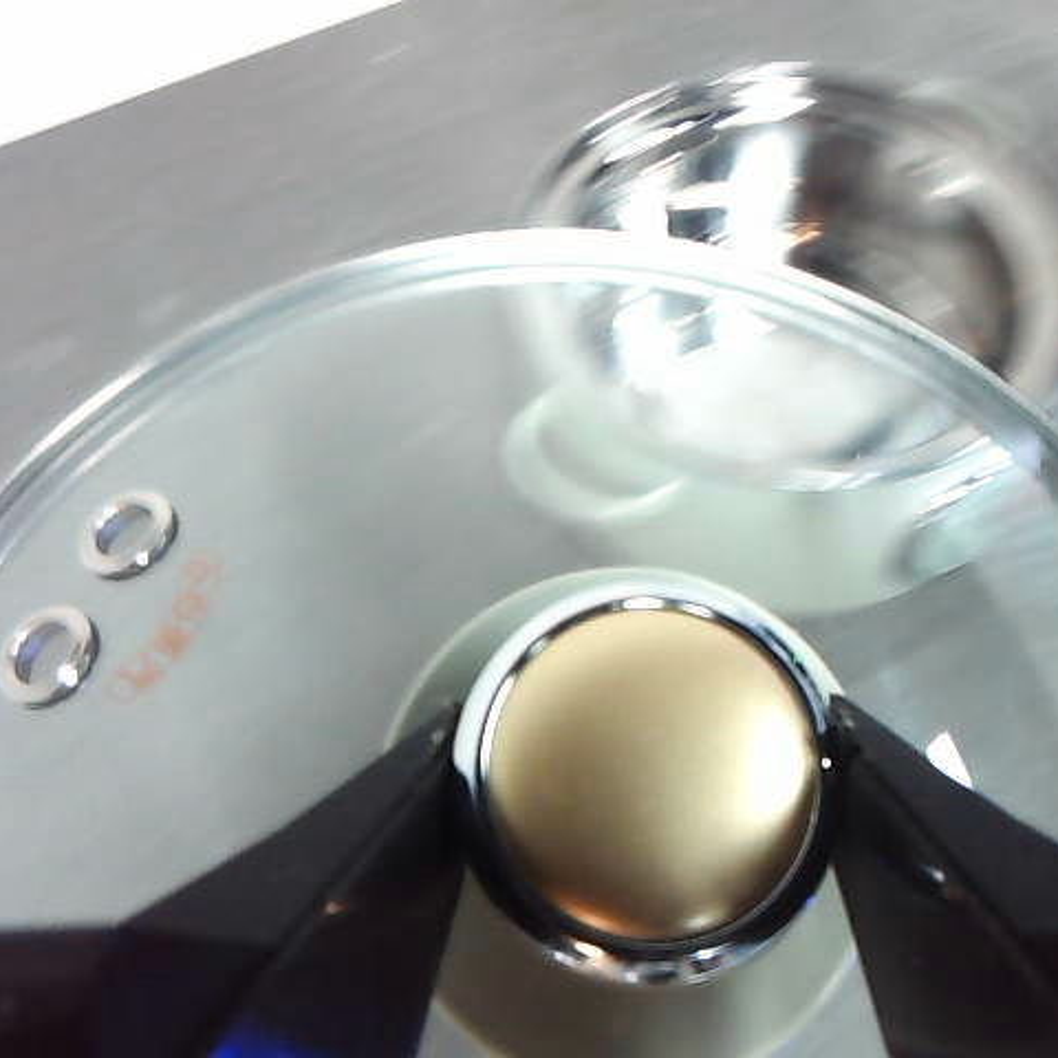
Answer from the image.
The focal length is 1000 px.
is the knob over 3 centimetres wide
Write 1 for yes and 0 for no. 1
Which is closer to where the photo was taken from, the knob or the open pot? the knob
